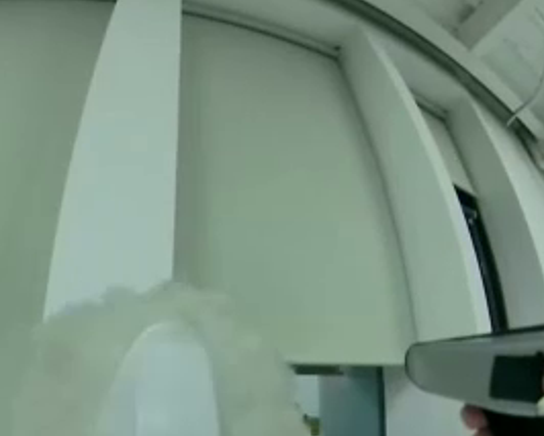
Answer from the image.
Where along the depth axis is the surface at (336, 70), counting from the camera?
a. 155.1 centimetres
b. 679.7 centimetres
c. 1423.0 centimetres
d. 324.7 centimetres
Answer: a
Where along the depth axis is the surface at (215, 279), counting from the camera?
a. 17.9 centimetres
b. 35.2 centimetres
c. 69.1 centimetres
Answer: c
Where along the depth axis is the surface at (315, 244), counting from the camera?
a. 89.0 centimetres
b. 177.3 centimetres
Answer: a
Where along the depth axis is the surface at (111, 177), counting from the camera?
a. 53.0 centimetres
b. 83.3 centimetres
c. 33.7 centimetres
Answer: a
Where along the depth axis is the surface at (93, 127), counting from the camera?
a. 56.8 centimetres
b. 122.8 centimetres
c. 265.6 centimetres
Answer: a
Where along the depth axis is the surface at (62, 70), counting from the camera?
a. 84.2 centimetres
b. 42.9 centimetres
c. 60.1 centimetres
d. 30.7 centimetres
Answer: a
